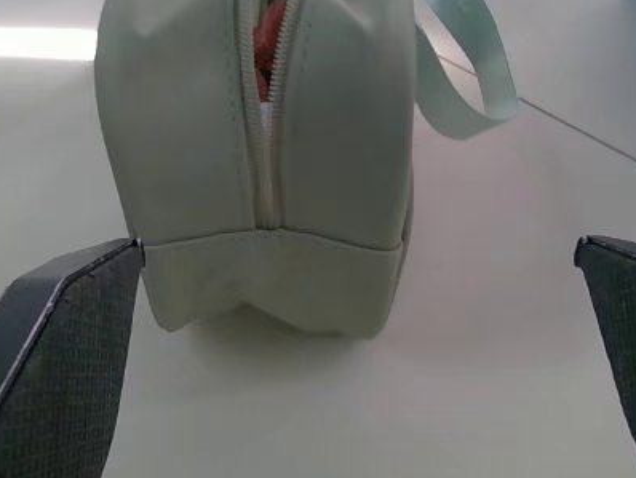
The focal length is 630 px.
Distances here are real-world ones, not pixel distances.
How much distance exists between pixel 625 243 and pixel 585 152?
0.265 metres

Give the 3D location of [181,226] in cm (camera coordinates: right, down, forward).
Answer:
(-4.2, -0.4, 19.7)

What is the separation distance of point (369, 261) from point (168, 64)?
0.086 m

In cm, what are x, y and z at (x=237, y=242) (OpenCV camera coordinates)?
(-2.5, 0.1, 20.1)

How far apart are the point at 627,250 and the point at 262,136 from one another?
0.113 m

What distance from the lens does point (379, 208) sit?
194mm

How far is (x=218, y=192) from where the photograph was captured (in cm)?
19.0

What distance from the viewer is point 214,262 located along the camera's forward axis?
0.680 ft

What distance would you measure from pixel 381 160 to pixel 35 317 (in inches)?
5.11

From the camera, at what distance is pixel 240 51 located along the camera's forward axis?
0.173 metres

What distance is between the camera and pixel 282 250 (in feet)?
0.669

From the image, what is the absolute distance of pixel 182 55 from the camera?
0.571 feet

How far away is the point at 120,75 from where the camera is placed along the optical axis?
0.177 metres

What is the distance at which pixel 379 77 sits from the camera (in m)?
0.172

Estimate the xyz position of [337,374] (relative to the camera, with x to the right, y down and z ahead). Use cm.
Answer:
(0.8, 5.1, 24.0)

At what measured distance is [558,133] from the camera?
349mm

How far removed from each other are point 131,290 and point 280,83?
3.66 inches
